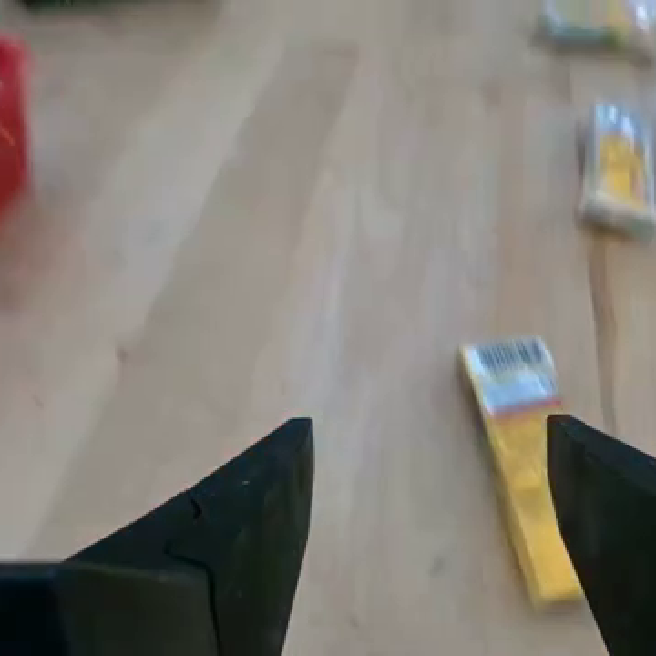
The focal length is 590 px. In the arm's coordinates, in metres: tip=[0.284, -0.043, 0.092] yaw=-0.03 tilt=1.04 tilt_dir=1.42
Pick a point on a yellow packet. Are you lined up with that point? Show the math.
Yellow packet: pixel (509, 370)
Going straight down, the gripper lands at: (340, 598)
Gap right in the image ≈ 0.058 m
Gap up in the image ≈ 0.077 m
Image right, in the arm's axes = (cos(yaw), sin(yaw)) = (cos(-0.03), sin(-0.03)) = (1.000, -0.030)
Image up, in the arm's axes = (-sin(yaw), cos(yaw)) = (0.030, 1.000)
Move = gap right * image right + gap up * image up = 0.058 * (1.000, -0.030) + 0.077 * (0.030, 1.000) = (0.060, 0.075) m
Target = tip + move = (0.284, -0.043) + (0.060, 0.075) = (0.344, 0.032) m
Length of the move = sqrt(0.060^2 + 0.075^2) = 0.096 m
Lined up (within 0.02 m)? 0.096 >= 0.02, so no
